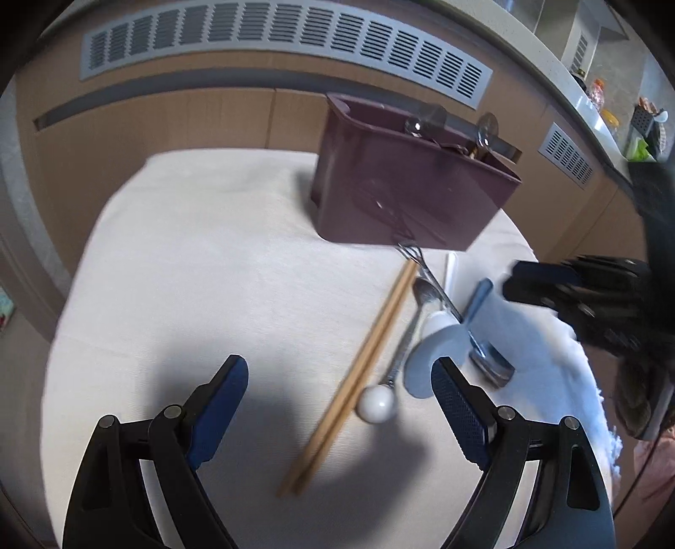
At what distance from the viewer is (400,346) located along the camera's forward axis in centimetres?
16.9

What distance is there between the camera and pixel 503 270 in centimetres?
26.2

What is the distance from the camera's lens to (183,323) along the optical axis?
0.139m

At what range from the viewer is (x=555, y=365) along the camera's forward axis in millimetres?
190

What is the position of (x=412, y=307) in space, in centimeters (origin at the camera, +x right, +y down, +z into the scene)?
(5.6, 1.7, 19.3)

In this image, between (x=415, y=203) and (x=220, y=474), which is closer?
(x=220, y=474)

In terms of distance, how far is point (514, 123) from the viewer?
306 mm

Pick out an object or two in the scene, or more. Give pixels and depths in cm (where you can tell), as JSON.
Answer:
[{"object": "purple divided utensil caddy", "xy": [405, 190], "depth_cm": 18.3}, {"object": "small metal spatula", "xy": [443, 296], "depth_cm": 20.9}, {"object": "cream cloth", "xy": [211, 275], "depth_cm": 16.7}, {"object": "blue-grey spoon", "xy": [439, 351]}, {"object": "white spoon", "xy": [449, 275], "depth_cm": 23.0}, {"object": "vent grille", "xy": [274, 47]}]

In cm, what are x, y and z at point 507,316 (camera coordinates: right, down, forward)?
(16.7, 3.0, 21.7)

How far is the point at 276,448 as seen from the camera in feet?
0.365

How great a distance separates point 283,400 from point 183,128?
34.6 cm

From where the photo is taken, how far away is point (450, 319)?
0.636 ft

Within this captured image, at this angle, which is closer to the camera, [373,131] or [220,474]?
[220,474]

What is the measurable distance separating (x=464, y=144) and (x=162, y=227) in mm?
308

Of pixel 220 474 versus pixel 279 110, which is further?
pixel 279 110

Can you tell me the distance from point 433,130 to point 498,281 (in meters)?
0.173

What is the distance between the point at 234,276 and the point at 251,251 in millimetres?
28

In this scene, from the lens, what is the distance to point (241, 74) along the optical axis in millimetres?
222
